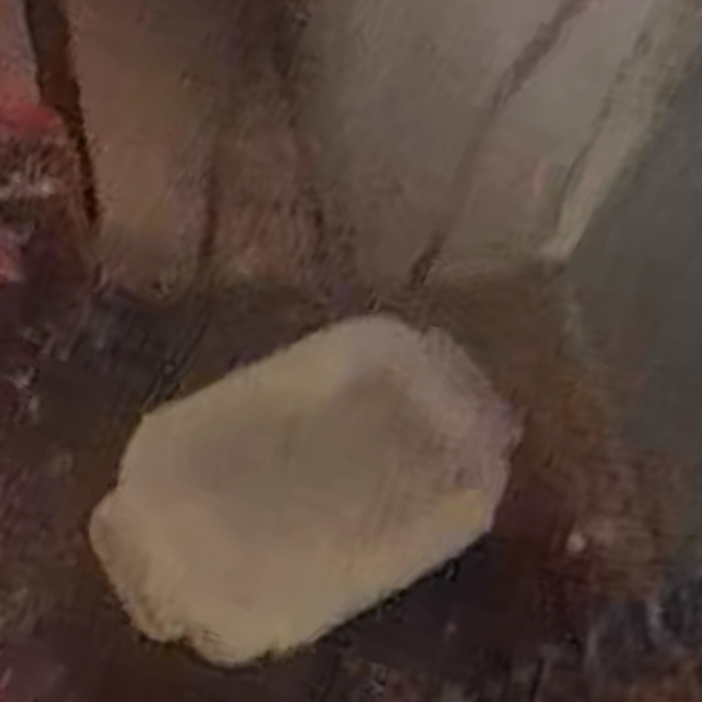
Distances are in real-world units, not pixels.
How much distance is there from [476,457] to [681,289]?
0.424ft

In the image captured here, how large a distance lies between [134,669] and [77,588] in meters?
0.036

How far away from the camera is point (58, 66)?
86.0cm

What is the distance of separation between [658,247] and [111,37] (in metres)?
0.615

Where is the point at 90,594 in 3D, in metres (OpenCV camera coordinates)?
(-0.098, 0.091, 0.523)

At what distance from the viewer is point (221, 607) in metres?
0.493

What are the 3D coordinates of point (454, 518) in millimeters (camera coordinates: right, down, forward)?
(36, 59, 518)

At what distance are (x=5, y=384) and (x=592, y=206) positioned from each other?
10.54 inches

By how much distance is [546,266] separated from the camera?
650 millimetres

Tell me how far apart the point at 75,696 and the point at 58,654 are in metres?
0.016

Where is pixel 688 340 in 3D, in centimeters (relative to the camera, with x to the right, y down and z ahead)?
(13.8, -0.6, 60.6)

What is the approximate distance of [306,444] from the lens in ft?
1.711

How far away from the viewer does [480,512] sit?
525 mm

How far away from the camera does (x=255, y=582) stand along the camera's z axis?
0.493 metres

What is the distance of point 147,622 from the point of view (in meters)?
0.481

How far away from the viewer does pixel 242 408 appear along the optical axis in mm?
525

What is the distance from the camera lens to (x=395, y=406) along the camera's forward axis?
1.781 feet

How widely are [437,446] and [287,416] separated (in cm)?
5.8
